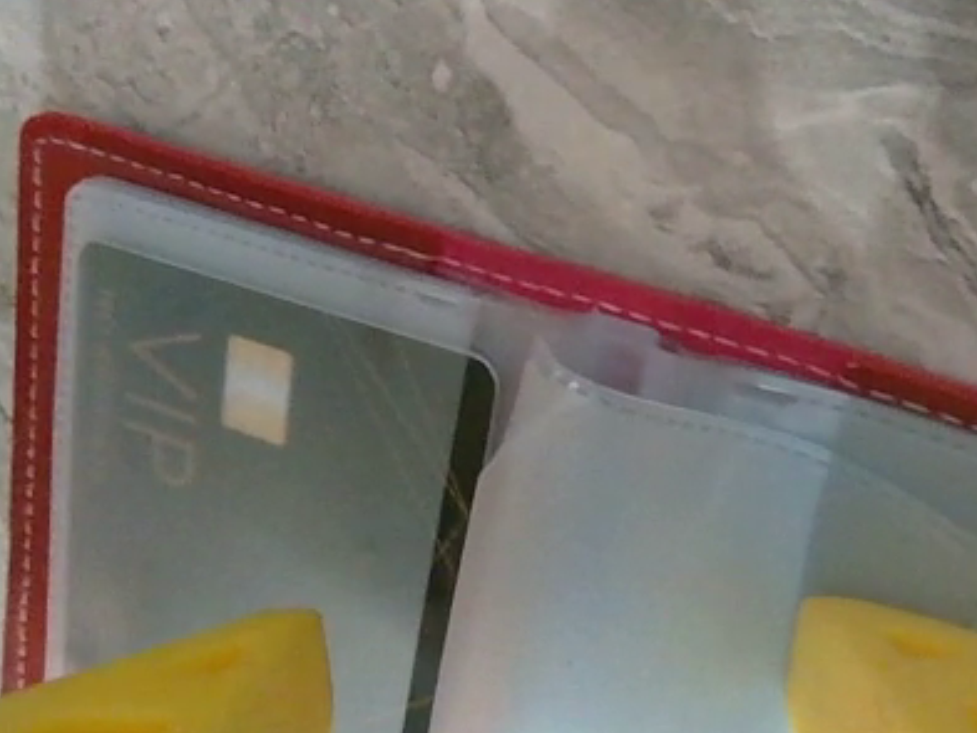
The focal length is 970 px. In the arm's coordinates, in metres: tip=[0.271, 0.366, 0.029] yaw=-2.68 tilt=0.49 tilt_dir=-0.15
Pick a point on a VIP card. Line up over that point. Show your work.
VIP card: pixel (252, 455)
Going straight down, the gripper lands at: (570, 640)
Offset right in the picture: about -0.038 m
Offset up in the picture: about 0.015 m
Picture right, in the arm's axes = (cos(yaw), sin(yaw)) = (cos(-2.68), sin(-2.68)) = (-0.895, -0.445)
Picture up, in the arm's axes = (-sin(yaw), cos(yaw)) = (0.445, -0.895)
Move = offset right * picture right + offset up * picture up = -0.038 * (-0.895, -0.445) + 0.015 * (0.445, -0.895) = (0.041, 0.003) m
Target = tip + move = (0.271, 0.366) + (0.041, 0.003) = (0.312, 0.369) m
Length of the move = sqrt(0.041^2 + 0.003^2) = 0.041 m
Lined up before moving (within 0.02 m)? 0.041 >= 0.02, so no
